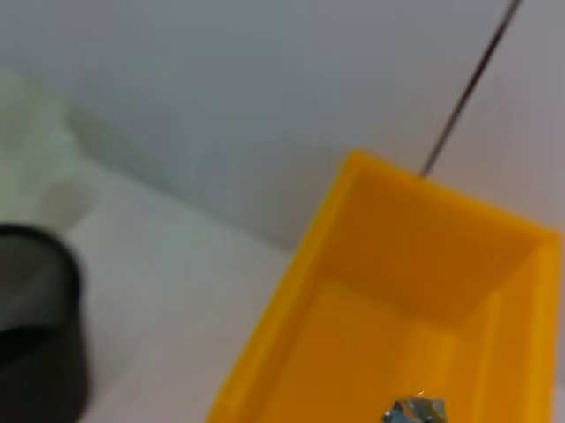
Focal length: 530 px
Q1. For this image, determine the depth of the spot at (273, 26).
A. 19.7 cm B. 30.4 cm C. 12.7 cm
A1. B.

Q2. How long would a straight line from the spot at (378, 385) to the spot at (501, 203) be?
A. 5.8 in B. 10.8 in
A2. A.

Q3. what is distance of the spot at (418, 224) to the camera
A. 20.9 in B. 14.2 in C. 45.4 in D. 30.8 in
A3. B.

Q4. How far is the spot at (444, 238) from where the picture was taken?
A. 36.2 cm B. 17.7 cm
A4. A.

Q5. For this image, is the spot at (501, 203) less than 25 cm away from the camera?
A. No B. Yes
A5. A.

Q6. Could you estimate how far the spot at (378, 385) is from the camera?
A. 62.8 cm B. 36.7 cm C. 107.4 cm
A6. B.

